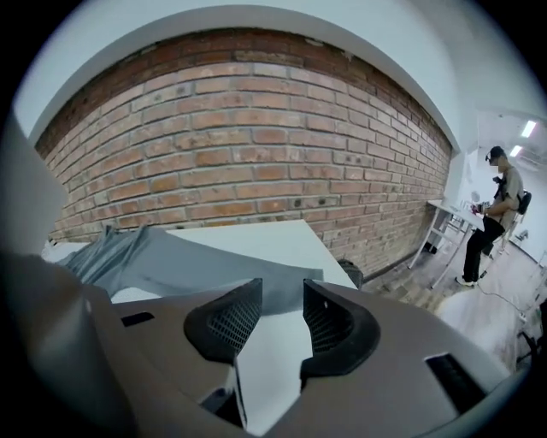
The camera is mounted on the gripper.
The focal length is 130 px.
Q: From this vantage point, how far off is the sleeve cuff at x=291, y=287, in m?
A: Roughly 0.185 m
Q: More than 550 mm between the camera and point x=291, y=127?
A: No
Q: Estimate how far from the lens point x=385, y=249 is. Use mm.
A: Roughly 836 mm
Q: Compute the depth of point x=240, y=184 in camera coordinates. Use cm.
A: Roughly 40.8 cm
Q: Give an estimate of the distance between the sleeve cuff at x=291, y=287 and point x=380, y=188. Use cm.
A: Roughly 69.3 cm
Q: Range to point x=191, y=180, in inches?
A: Roughly 14.1 in
